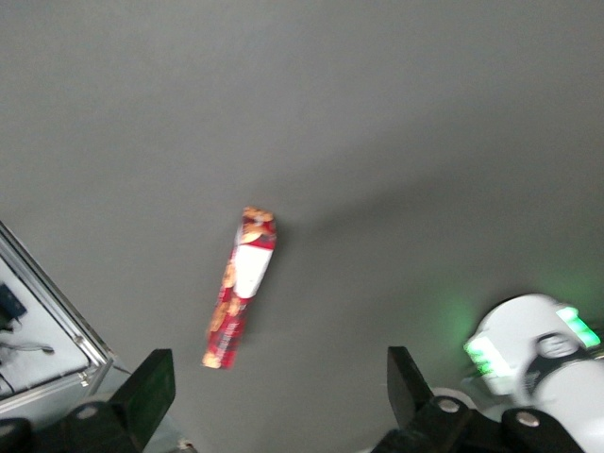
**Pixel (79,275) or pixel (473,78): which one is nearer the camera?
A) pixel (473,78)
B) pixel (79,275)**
A)

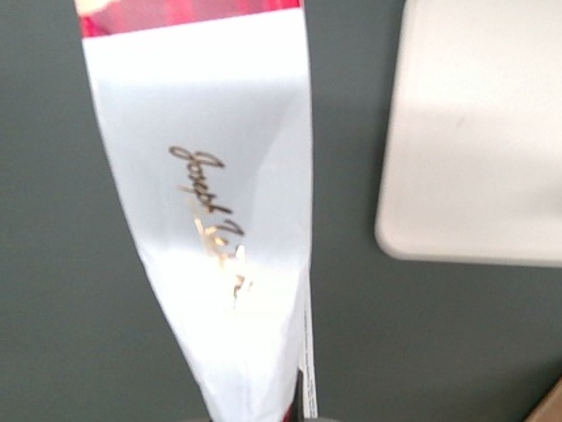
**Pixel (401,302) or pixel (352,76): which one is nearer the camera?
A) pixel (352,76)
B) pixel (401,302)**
A)

